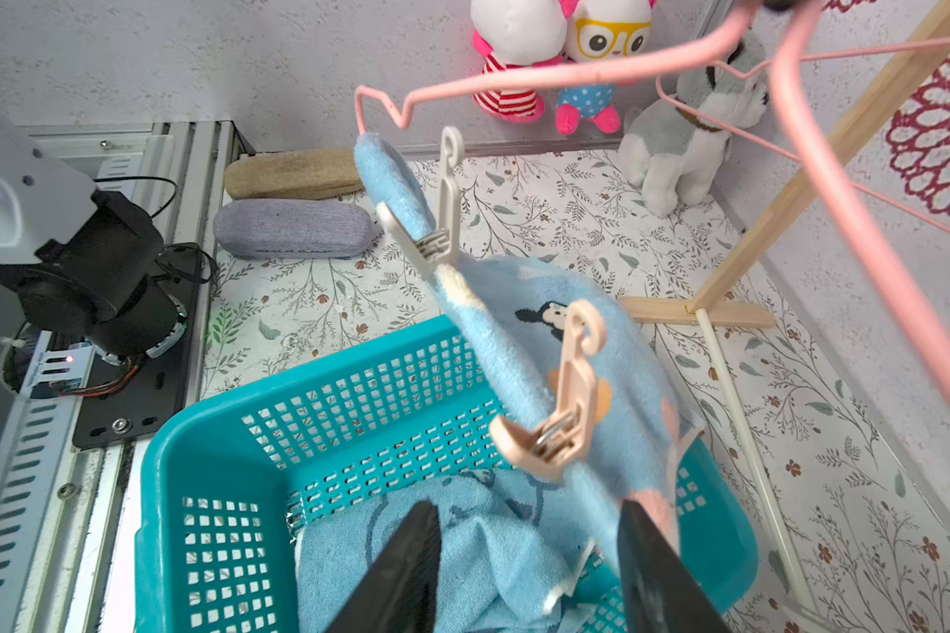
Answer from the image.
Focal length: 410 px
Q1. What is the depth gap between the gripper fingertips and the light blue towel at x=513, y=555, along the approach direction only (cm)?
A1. 11 centimetres

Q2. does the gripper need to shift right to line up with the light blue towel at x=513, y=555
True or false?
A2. False

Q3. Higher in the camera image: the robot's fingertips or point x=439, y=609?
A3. The robot's fingertips

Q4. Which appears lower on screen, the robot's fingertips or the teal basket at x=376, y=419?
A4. The robot's fingertips

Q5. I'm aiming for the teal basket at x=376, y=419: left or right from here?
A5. Left

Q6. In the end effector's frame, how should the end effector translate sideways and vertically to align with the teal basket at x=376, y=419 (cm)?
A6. 14 centimetres to the left, 17 centimetres down

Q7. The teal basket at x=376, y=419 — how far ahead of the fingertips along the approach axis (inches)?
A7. 9 inches

